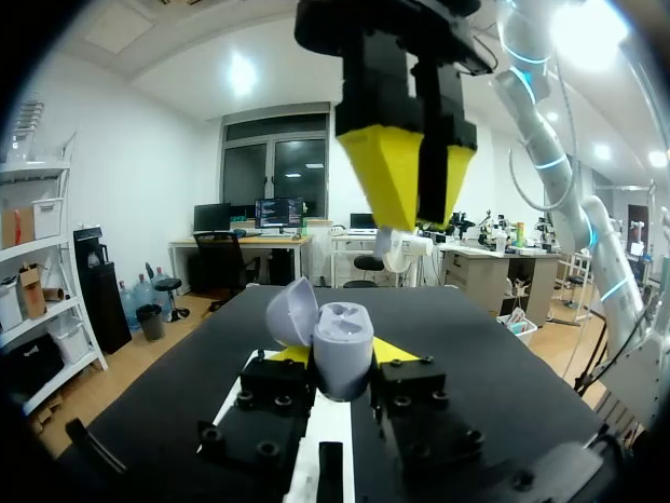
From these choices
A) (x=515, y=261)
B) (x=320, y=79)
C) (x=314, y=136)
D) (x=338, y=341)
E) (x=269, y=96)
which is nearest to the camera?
(x=338, y=341)

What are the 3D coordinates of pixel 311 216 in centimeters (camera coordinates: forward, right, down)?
(304.0, -32.1, -47.4)

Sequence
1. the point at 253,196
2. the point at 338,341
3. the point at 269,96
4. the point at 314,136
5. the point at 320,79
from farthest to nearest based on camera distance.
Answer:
the point at 253,196 > the point at 314,136 > the point at 269,96 > the point at 320,79 > the point at 338,341

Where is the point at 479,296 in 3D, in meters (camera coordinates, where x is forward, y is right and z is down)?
(1.348, 1.017, 0.316)

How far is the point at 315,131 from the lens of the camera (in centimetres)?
284.0

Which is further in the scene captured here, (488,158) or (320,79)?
(488,158)

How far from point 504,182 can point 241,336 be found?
3441mm

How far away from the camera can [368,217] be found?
2627mm

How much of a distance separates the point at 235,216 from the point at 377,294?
3007mm

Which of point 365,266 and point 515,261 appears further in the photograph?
point 365,266

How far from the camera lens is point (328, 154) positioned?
2.797m

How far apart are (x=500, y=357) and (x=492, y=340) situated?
0.199 feet

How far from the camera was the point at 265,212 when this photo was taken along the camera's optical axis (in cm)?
256.3

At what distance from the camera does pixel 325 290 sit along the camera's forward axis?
67.7cm

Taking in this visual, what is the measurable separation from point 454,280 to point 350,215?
164.7 cm

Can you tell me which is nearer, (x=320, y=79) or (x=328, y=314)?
(x=328, y=314)

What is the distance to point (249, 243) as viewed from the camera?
2.133m

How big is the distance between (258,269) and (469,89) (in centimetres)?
304.1

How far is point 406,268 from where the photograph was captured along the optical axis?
1.257 metres

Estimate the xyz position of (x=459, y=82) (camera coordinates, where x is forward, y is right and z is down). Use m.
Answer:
(0.072, 0.057, -0.079)

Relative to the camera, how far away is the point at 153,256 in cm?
196.5

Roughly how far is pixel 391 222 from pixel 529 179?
11.887ft

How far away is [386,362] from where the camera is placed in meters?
0.083
